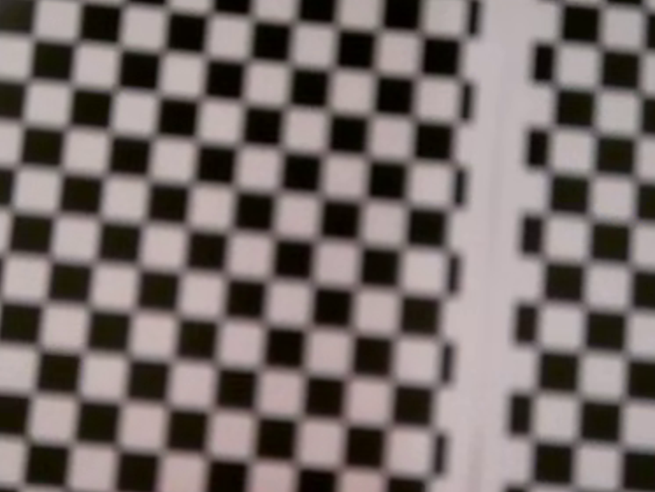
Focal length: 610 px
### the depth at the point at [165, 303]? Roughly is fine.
About 87 millimetres.

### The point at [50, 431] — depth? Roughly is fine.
About 85 millimetres.

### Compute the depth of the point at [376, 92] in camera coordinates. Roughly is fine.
About 91 millimetres.

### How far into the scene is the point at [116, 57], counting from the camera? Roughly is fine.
About 88 millimetres.

